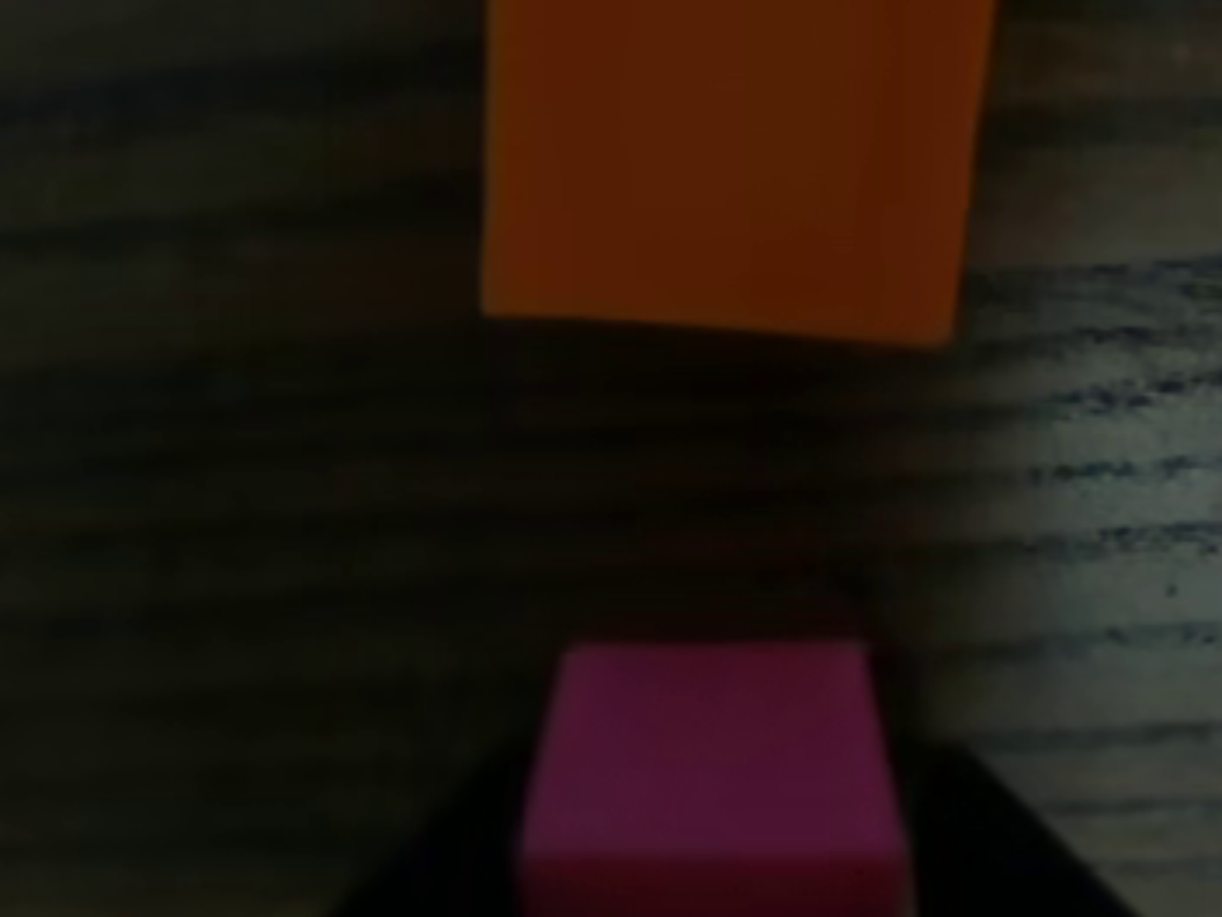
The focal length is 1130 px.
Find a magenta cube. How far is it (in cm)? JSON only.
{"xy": [702, 783], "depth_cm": 8.1}
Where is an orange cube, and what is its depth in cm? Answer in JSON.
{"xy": [748, 74], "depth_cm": 6.4}
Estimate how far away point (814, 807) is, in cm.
7.8
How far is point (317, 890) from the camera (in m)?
0.106
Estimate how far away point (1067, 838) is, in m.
0.104
